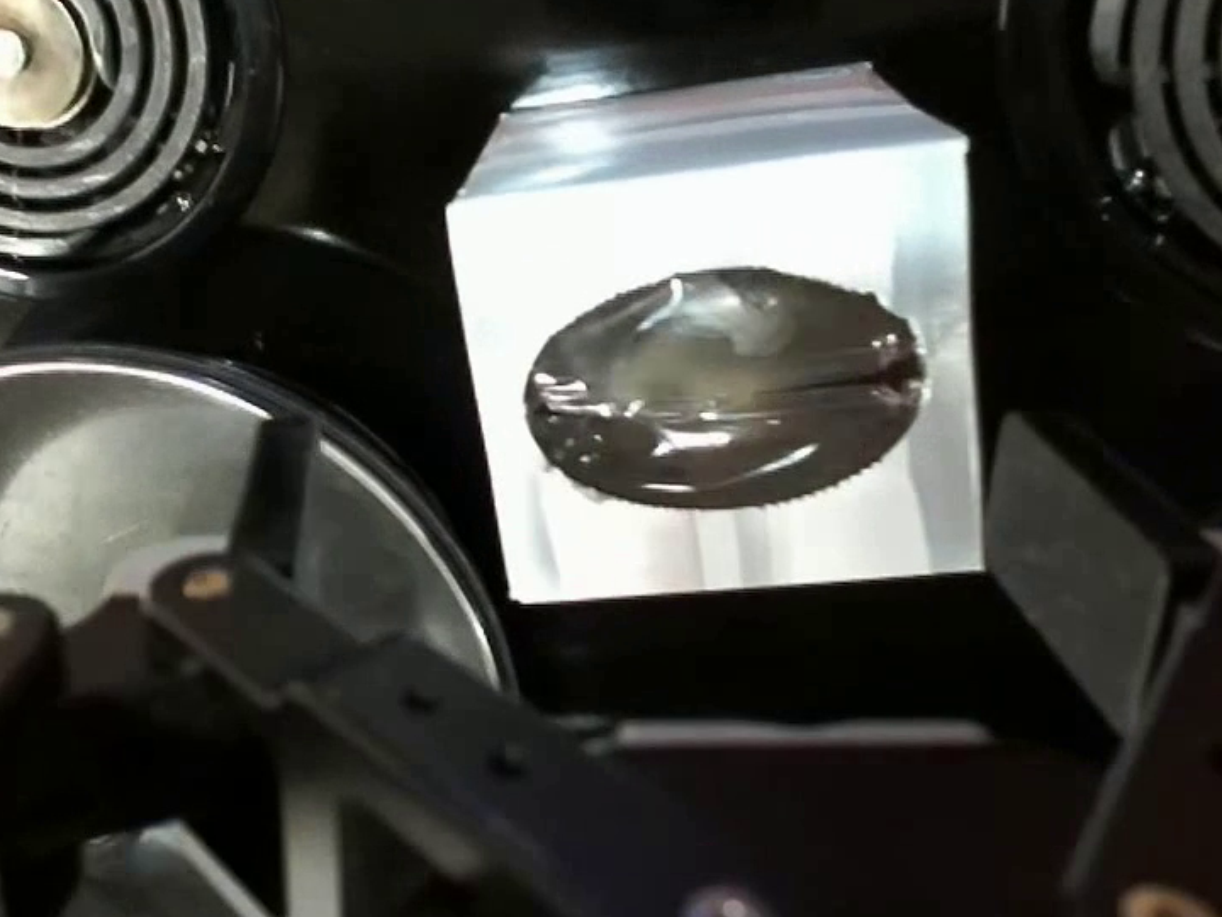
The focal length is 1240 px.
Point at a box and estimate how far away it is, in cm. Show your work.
Position in the image: (706, 235)
Edge pixels: (469, 351), (969, 316)
Size in pixels = sqrt((969 - 469)**2 + (351 - 316)**2) = 501 px
True size ~ 11.9 cm
Distance from the camera = focal length * true size / size in pixels = 1240 * 11.9 / 501 = 29.5 cm
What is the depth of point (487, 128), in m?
0.425
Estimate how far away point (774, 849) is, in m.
0.081
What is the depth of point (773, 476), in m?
0.312
